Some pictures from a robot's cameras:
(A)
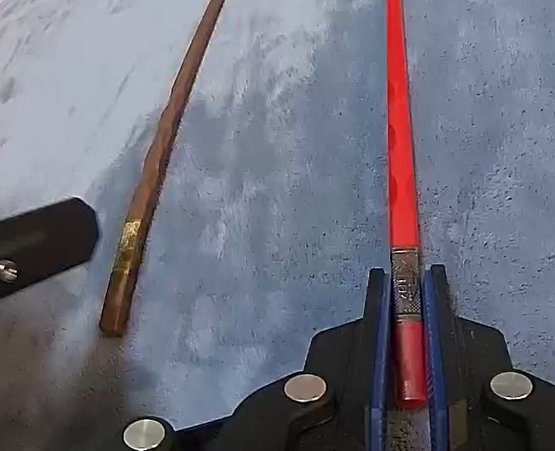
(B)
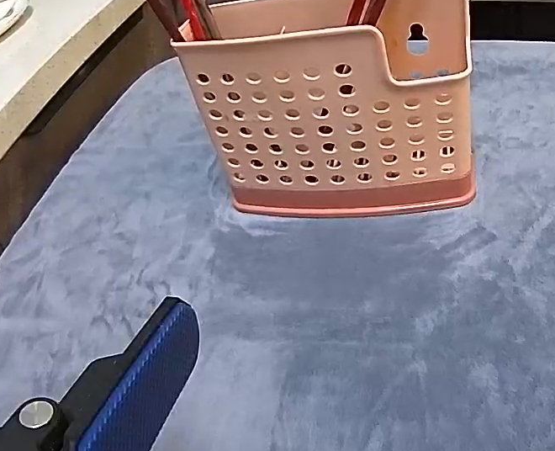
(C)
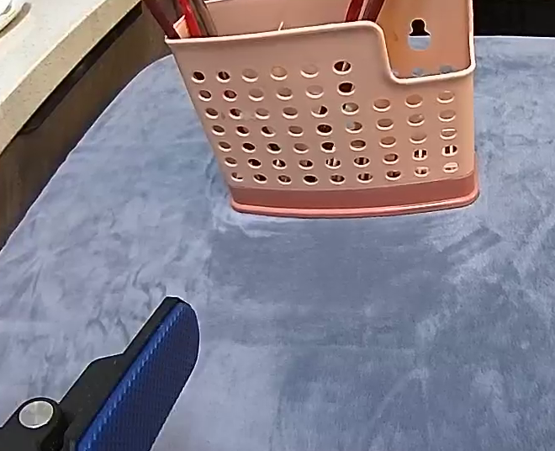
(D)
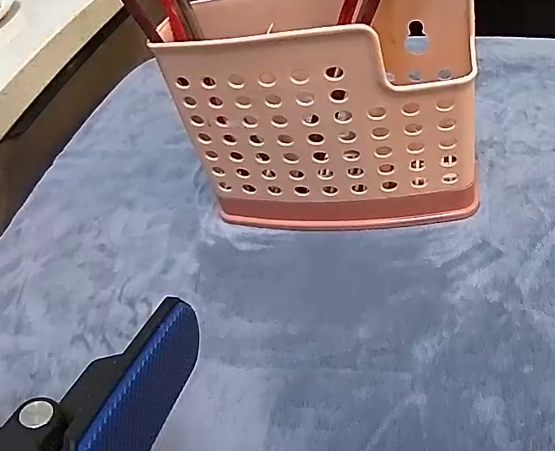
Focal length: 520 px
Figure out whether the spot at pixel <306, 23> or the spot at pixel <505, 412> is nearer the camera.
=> the spot at pixel <505, 412>
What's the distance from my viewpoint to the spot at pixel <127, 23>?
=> 691 millimeters
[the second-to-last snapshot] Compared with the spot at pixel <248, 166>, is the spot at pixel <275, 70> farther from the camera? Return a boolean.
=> false
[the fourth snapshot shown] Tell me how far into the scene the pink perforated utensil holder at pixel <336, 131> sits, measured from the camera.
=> 291 millimeters
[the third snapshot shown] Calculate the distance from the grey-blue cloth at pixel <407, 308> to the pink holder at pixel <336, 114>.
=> 123 millimeters
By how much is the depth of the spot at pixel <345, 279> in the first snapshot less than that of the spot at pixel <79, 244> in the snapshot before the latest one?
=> 283 millimeters
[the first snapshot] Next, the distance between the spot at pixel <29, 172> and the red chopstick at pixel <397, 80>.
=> 175 millimeters
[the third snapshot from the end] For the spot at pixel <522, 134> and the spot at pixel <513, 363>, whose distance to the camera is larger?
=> the spot at pixel <522, 134>
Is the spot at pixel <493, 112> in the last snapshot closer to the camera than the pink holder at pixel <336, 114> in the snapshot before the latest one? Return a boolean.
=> false
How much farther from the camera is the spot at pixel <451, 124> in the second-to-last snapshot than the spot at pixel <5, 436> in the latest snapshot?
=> 220 millimeters
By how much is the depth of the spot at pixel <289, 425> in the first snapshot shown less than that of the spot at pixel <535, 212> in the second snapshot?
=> 252 millimeters
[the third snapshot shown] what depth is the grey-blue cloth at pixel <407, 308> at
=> 301 millimeters
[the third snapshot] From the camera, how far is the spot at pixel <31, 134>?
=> 553 millimeters
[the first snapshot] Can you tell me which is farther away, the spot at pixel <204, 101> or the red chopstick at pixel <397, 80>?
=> the spot at pixel <204, 101>
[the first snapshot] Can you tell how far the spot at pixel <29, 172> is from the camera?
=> 229 millimeters
